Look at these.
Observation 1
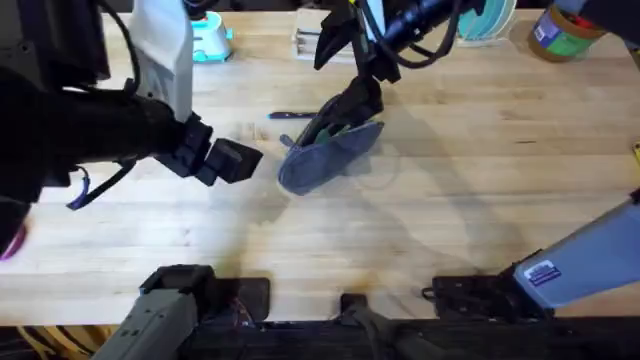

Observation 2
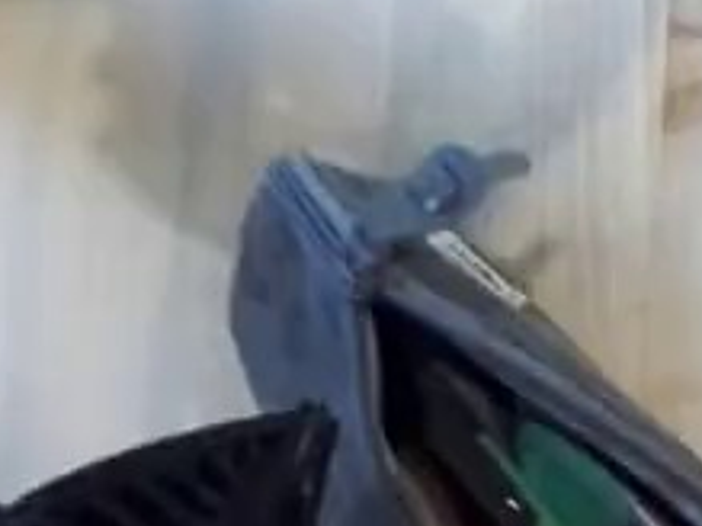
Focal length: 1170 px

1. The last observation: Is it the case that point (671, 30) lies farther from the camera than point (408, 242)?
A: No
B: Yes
B
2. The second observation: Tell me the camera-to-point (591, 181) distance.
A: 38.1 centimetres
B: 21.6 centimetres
A
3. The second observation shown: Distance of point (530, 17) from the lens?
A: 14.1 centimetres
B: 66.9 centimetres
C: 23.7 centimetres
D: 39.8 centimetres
D
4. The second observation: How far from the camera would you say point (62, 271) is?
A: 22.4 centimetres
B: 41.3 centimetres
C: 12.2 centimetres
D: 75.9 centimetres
B
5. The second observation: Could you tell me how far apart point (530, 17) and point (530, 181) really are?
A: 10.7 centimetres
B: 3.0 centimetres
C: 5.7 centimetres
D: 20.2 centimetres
C
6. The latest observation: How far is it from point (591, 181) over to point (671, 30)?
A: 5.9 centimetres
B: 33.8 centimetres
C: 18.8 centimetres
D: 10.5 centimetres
A
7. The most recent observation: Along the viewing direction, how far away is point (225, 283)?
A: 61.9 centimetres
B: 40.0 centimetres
B
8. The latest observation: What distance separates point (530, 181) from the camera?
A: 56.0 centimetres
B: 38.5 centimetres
B
